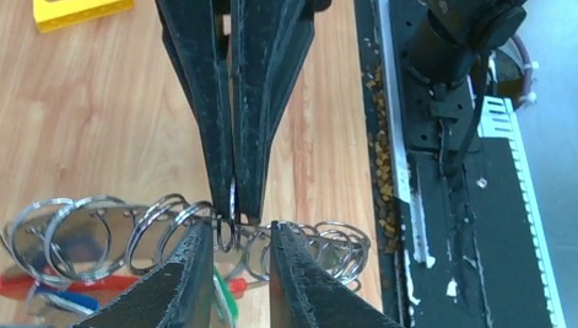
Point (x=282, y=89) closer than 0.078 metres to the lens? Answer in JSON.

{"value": false}

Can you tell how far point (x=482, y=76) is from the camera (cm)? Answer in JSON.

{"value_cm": 50.9}

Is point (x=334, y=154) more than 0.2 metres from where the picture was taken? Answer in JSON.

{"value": true}

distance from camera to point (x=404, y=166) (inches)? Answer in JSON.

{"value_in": 19.3}

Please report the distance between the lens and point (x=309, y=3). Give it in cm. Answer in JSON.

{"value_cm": 17.9}

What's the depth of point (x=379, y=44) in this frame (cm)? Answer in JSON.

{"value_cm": 57.0}

